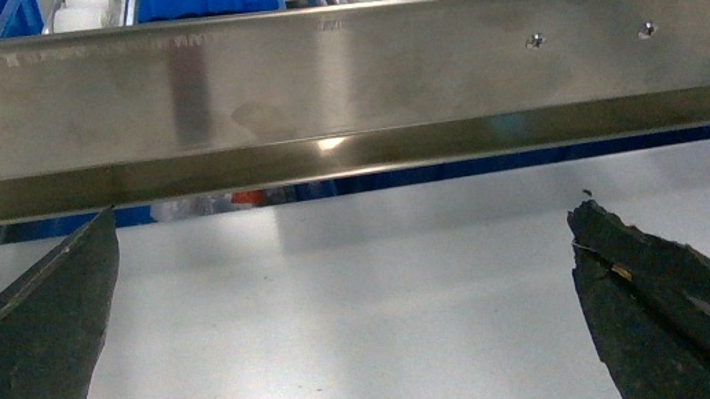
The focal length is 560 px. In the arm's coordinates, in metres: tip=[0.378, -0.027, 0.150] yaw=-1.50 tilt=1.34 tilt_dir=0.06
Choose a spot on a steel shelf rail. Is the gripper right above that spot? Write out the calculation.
Steel shelf rail: pixel (280, 105)
Spot straight below the gripper: below the image
Gap right in the image ≈ -0.012 m
Gap up in the image ≈ 0.117 m
Image right, in the arm's axes = (cos(yaw), sin(yaw)) = (cos(-1.50), sin(-1.50)) = (0.071, -0.997)
Image up, in the arm's axes = (-sin(yaw), cos(yaw)) = (0.997, 0.071)
Move = gap right × image right + gap up × image up = -0.012 × (0.071, -0.997) + 0.117 × (0.997, 0.071) = (0.116, 0.020) m
Goal = tip + move = (0.378, -0.027) + (0.116, 0.020) = (0.494, -0.007) m
Length of the move = √(0.116² + 0.020²) = 0.118 m
Lined up (within 0.02 m)? 0.118 ≥ 0.02, so no
